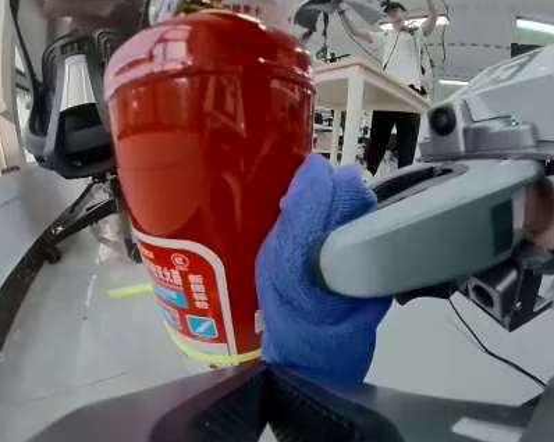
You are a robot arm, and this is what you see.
Between pixel <80, 314> and the label located at <184, 292>, the one lying at greater depth is pixel <80, 314>.
The z-distance from the camera to pixel <230, 318> is 119 millimetres.
In camera coordinates, pixel <67, 246> has a depth of 686 millimetres.
Of pixel <191, 356> and pixel <390, 107>, the one in front from the camera's view is pixel <191, 356>.
The Euclidean distance from the label located at <184, 292> to pixel <191, 356> measures 75 millimetres.
Along the viewing axis, pixel <123, 295> lies beyond pixel <157, 232> by 352 millimetres.
The distance of pixel <230, 318> from pixel <80, 314> is about 549 millimetres.
